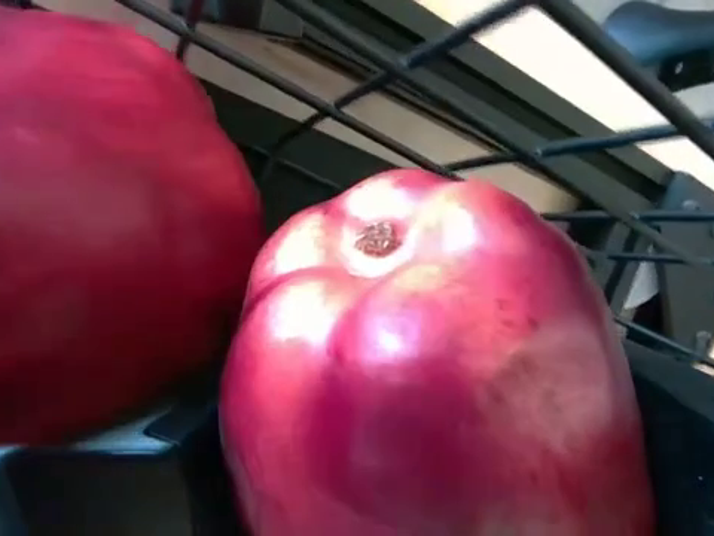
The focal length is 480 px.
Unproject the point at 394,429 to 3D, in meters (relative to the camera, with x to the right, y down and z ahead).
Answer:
(0.005, 0.019, 0.056)

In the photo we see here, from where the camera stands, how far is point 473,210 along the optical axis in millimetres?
70

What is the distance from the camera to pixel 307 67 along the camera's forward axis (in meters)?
0.122

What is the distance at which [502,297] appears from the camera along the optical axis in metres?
0.061

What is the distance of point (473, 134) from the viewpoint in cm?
14.1

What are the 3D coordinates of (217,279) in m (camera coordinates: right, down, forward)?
(-0.024, 0.002, 0.087)

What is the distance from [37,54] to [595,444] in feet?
0.308

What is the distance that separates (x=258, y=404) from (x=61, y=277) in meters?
0.033

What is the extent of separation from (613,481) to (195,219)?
7.4 cm

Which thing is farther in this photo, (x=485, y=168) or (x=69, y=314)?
(x=485, y=168)

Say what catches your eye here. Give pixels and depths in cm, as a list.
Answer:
- red apple (435, 371): 5.7 cm

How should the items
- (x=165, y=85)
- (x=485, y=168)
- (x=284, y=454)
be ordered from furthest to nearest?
1. (x=485, y=168)
2. (x=165, y=85)
3. (x=284, y=454)

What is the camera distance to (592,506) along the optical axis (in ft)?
0.194

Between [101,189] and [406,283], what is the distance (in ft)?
0.150

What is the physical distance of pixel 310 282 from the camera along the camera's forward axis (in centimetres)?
7.1

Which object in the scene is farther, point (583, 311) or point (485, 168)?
point (485, 168)

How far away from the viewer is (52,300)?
7.0cm

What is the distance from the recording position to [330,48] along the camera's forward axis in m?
0.120
